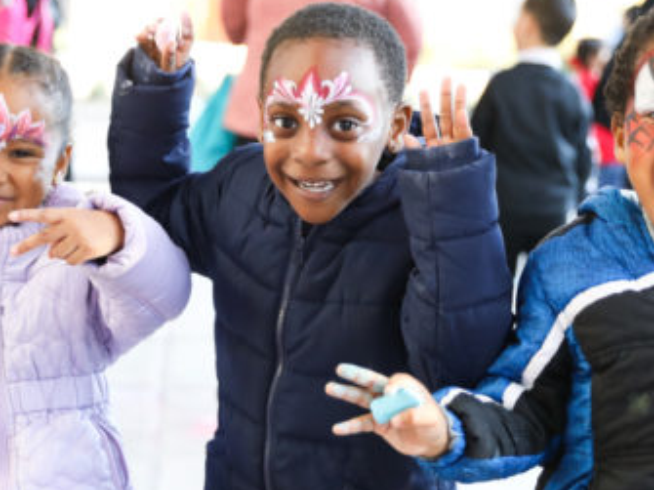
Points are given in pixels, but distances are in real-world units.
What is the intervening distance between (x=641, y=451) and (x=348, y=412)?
406mm

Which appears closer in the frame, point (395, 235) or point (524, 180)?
point (395, 235)

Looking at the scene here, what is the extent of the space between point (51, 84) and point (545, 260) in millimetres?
820

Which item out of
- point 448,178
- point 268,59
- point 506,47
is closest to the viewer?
point 448,178

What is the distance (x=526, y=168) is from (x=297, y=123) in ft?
11.1

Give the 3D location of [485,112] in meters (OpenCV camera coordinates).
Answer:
(0.62, -0.52, 5.11)

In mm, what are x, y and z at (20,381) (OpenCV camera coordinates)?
(-444, 198, 1913)

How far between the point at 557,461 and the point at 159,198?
0.71 meters

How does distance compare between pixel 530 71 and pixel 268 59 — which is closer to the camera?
pixel 268 59

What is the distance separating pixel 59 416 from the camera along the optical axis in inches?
76.2

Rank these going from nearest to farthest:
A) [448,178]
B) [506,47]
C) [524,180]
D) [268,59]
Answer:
[448,178]
[268,59]
[524,180]
[506,47]

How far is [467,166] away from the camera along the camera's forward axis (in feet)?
5.07

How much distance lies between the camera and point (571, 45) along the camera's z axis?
11.5m

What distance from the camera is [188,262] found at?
194 cm

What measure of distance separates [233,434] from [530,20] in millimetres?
3613

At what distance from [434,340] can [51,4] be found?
310 centimetres

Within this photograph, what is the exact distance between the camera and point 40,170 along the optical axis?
198cm

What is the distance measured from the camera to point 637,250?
1.66 metres

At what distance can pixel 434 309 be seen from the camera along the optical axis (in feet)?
5.23

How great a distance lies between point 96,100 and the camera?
1209 cm

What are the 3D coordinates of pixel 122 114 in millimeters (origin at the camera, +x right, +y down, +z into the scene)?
(-300, -192, 1921)

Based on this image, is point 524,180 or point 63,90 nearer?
point 63,90

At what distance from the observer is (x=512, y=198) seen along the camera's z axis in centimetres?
504
